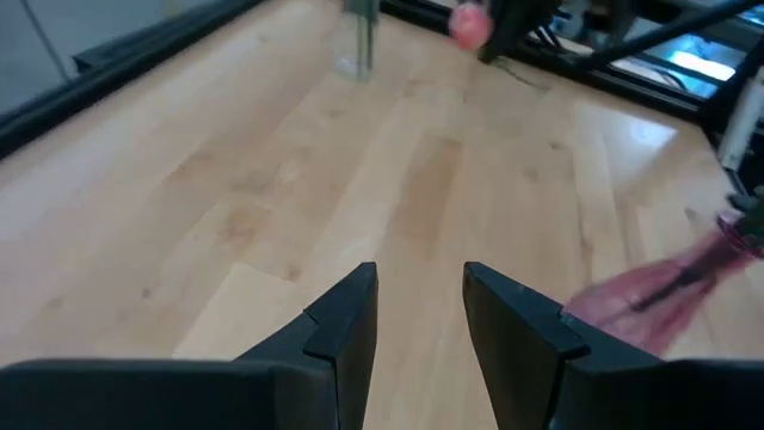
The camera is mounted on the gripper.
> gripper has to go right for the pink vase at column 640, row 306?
yes
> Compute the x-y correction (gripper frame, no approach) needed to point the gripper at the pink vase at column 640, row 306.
163 millimeters to the right; 89 millimeters down
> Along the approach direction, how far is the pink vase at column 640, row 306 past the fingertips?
about 129 millimeters
